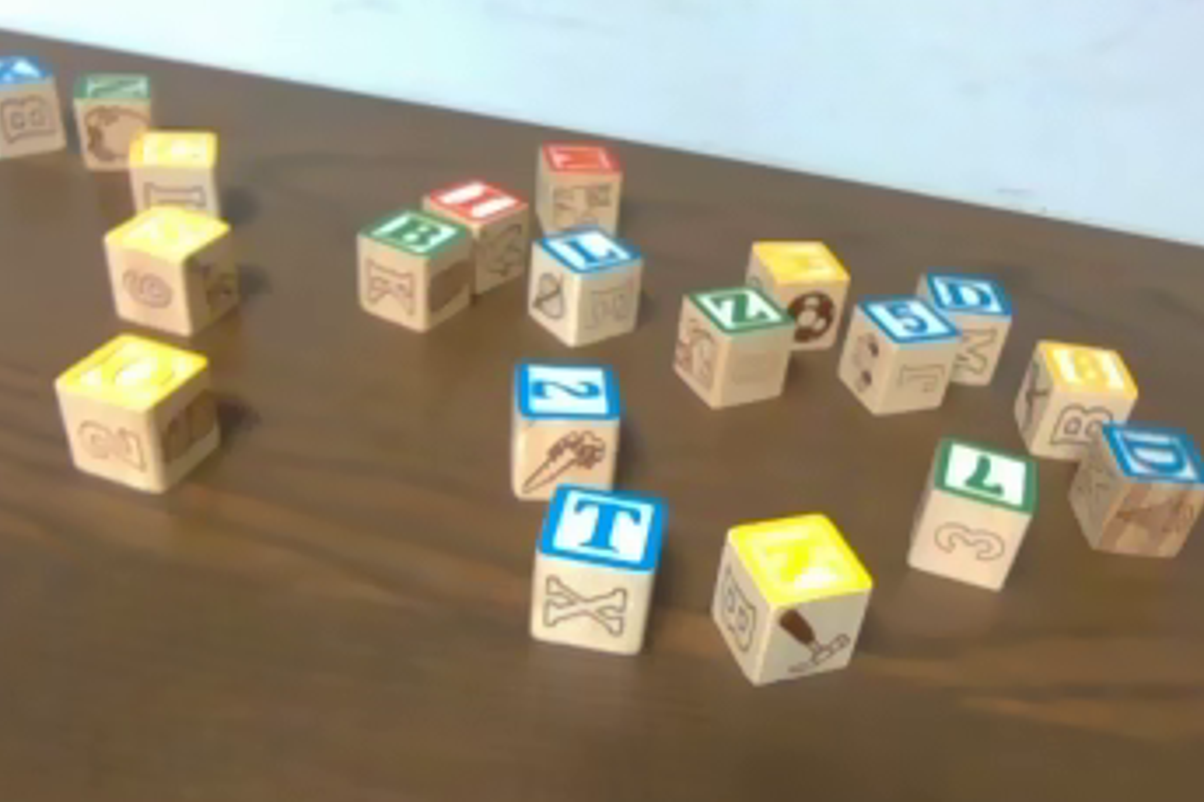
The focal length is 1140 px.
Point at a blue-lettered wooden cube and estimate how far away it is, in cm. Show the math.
Location: (565, 415)
Endpoints: (512, 432), (617, 432)
Apparent size = 617 - 512 = 105 px
Physical size ≈ 3.0 cm
Distance from the camera = focal length × physical size / apparent size = 1140 × 3.0 / 105 = 32.6 cm
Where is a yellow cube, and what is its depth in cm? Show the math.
Location: (792, 597)
Endpoints: (777, 518), (808, 673)
Apparent size = √((808 - 777)² + (673 - 518)²) = 158 px
Physical size ≈ 4.1 cm
Distance from the camera = focal length × physical size / apparent size = 1140 × 4.1 / 158 = 29.6 cm
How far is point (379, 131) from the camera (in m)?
0.540
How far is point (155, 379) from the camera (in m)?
0.313
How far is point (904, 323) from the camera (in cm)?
39.8
